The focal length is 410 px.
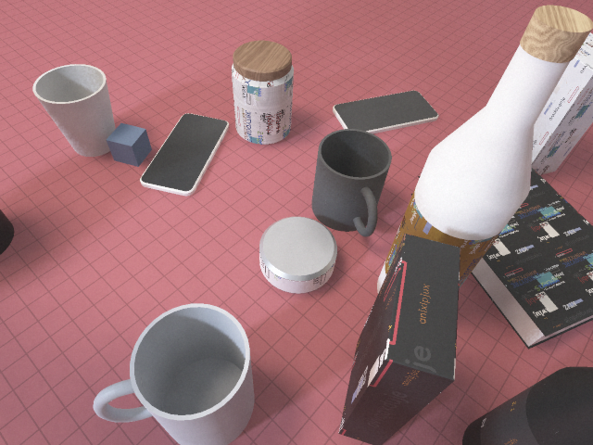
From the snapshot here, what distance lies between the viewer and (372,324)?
325 mm

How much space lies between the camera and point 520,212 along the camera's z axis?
0.492m

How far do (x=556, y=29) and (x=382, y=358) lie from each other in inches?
7.71

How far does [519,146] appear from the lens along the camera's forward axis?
0.266 m

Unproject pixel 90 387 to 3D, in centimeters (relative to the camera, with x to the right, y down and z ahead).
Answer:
(-18.9, 15.1, 37.8)

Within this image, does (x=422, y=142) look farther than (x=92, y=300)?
Yes

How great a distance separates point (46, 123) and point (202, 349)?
0.437 m

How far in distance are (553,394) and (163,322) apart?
0.265m

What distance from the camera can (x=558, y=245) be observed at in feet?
1.525

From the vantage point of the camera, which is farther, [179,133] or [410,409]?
[179,133]

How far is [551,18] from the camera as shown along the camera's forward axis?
22.0 cm

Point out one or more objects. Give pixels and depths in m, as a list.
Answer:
- can (297, 254): 0.437 m
- phone (185, 155): 0.559 m
- box (405, 342): 0.224 m

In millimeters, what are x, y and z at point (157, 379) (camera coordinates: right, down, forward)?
(-115, 130, 342)

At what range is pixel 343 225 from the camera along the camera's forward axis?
1.623ft

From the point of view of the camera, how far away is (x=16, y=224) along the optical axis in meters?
0.484

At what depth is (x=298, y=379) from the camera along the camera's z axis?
392 mm

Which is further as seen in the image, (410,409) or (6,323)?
(6,323)

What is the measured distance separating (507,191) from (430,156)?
6.1cm
